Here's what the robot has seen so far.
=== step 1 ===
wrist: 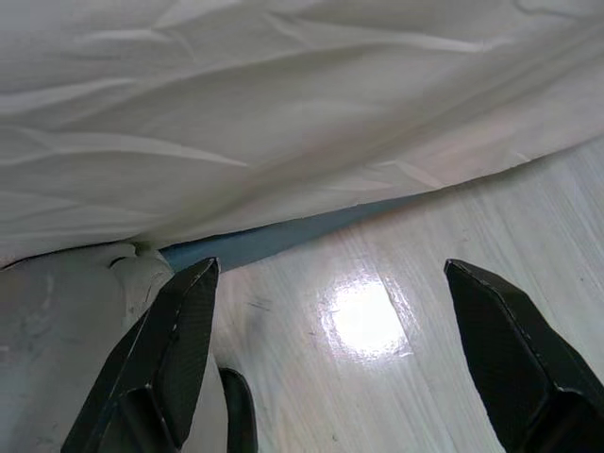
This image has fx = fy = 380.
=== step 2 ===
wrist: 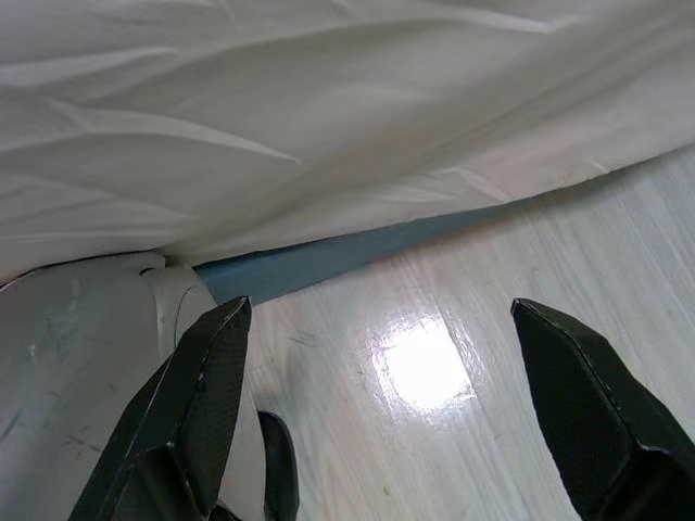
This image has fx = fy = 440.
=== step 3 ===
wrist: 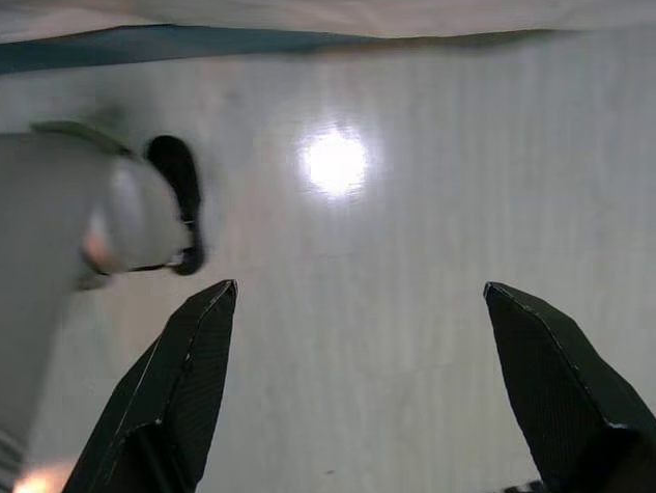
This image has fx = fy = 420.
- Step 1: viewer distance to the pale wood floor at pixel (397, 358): 47.7 cm
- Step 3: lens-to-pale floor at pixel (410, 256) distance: 67.7 cm
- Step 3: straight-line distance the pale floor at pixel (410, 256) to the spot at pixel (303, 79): 31.4 cm
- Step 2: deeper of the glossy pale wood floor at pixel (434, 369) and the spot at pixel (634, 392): the glossy pale wood floor at pixel (434, 369)
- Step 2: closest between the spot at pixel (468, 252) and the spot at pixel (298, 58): the spot at pixel (298, 58)
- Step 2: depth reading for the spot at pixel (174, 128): 11.5 cm
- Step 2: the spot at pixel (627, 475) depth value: 7.0 cm
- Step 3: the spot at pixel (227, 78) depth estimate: 57.4 cm
